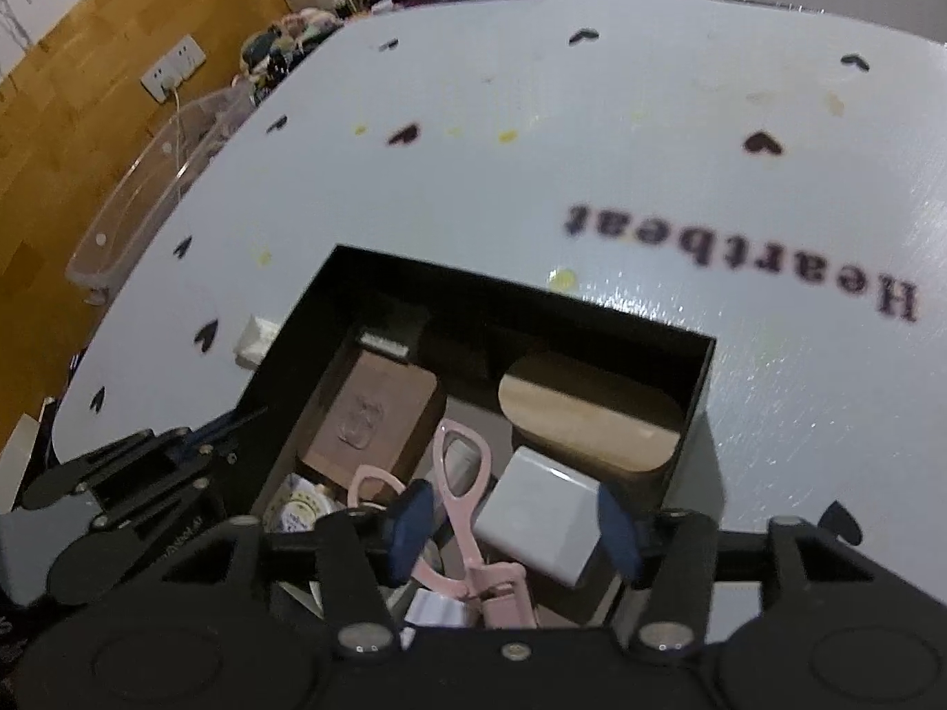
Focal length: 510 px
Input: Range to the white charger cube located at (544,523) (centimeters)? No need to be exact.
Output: about 20 cm
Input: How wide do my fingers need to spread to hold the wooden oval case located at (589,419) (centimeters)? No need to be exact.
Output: about 5 cm
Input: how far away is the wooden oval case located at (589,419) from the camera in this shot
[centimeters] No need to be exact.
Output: about 22 cm
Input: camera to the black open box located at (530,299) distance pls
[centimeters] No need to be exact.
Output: about 21 cm
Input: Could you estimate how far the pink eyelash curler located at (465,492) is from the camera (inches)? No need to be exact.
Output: about 9 in
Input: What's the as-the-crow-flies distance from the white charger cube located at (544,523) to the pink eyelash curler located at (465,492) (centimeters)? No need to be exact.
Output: about 4 cm
